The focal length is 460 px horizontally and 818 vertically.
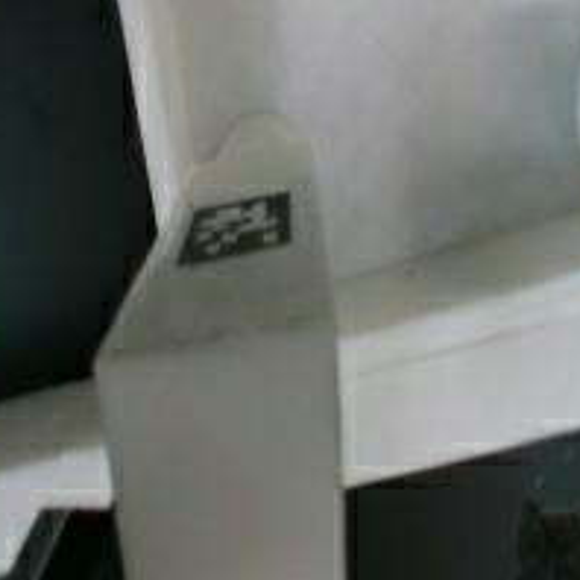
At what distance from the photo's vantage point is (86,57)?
0.453 ft

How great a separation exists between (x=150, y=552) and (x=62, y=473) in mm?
87

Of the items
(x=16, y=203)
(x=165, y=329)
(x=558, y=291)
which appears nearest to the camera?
(x=165, y=329)

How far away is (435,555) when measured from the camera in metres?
0.177

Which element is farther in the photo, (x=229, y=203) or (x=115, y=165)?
(x=115, y=165)

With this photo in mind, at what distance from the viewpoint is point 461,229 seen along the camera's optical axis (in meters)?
0.149

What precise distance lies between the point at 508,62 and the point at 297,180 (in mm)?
77

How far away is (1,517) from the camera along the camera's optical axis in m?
0.137

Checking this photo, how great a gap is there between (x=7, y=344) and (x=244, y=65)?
3.80 inches

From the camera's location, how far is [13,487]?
0.445ft

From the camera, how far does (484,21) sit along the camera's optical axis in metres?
0.137

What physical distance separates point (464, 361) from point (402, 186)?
0.120ft

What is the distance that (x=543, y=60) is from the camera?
139 millimetres

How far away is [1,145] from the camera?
14.3 cm

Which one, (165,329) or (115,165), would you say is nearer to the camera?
(165,329)

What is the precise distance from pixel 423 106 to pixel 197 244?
8.8cm

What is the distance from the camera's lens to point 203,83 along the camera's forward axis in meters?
0.139

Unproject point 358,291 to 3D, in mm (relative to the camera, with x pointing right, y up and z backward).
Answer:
(22, 0, -145)

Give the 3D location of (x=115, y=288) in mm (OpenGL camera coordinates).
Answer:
(-58, 0, -153)

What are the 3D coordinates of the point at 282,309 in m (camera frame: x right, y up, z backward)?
(-0.001, -0.001, -0.061)

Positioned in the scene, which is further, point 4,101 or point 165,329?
point 4,101

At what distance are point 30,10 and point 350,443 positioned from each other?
0.117m

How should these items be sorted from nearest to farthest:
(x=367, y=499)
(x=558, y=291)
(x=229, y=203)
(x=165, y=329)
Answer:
1. (x=165, y=329)
2. (x=229, y=203)
3. (x=558, y=291)
4. (x=367, y=499)
